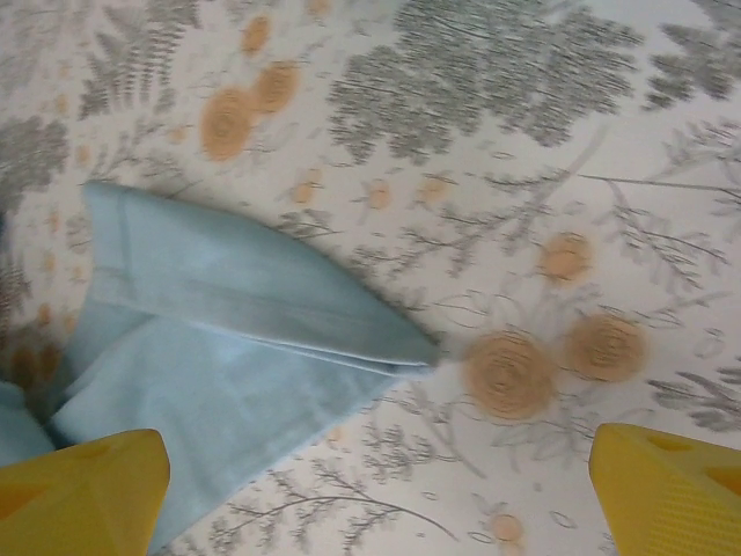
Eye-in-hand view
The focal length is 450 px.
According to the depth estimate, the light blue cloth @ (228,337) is 27.2 centimeters from the camera.
